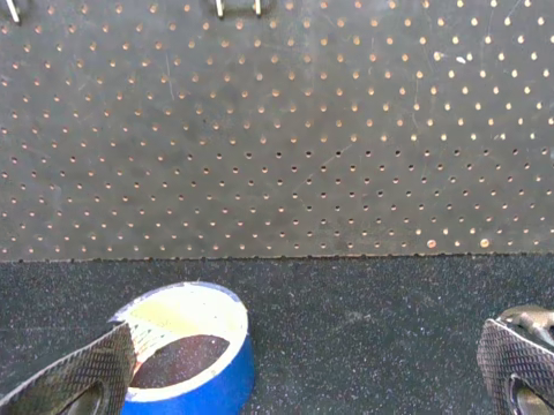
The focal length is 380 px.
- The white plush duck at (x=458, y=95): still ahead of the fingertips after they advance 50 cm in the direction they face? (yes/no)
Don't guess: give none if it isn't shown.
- none
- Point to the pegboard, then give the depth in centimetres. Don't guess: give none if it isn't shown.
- (x=309, y=127), 31.4 cm
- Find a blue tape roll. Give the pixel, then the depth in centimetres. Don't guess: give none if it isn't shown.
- (x=189, y=345), 27.8 cm
